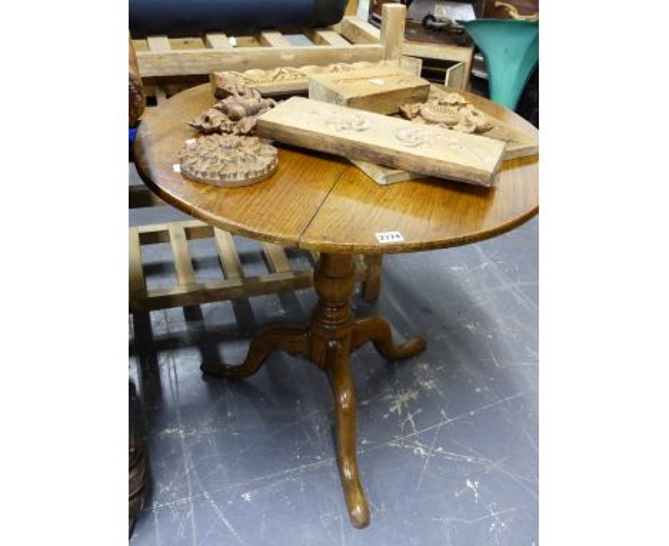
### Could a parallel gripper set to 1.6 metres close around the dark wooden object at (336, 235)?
yes

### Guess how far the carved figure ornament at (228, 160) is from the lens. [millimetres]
around 1665 millimetres

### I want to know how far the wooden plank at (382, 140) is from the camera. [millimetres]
around 1694 millimetres

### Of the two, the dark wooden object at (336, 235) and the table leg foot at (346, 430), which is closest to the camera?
the dark wooden object

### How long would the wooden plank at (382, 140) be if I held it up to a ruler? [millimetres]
around 470 millimetres

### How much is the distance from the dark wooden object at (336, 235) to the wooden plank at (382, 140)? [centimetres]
around 25.8 centimetres

